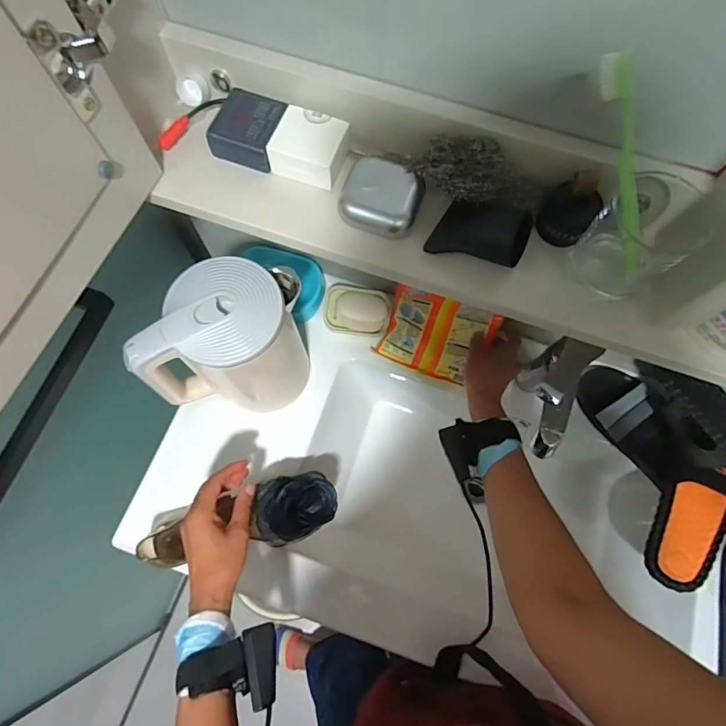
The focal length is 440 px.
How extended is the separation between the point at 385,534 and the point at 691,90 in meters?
0.674

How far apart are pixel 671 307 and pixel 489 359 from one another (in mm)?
224

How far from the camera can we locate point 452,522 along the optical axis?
2.375 ft

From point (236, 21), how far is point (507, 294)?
35.7 cm

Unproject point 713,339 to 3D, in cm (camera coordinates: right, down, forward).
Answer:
(29.2, -1.9, 36.3)

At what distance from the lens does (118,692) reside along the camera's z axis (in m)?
1.341

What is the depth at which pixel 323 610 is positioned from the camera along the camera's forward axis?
591 mm

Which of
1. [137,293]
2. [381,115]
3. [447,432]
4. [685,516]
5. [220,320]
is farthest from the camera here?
[137,293]

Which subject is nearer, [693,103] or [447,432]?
[693,103]

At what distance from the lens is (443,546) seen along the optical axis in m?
0.717

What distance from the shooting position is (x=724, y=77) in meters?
0.308

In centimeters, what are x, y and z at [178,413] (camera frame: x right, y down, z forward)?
(-27.8, 7.6, 66.5)

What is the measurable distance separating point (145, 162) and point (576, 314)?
403mm

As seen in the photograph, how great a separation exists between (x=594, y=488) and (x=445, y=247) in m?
0.635

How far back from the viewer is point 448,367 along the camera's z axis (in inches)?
26.27

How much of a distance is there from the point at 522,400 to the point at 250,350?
44.4cm

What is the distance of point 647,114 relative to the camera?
36.9 cm

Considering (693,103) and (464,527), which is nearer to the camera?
(693,103)

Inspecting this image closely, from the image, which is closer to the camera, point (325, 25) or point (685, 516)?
point (325, 25)

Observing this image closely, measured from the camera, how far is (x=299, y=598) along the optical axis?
1.949 feet

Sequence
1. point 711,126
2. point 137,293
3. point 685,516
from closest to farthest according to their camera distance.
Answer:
point 711,126 → point 685,516 → point 137,293

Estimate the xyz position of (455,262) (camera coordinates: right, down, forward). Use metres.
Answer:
(0.083, -0.090, 0.395)

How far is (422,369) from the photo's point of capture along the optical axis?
68.2 centimetres
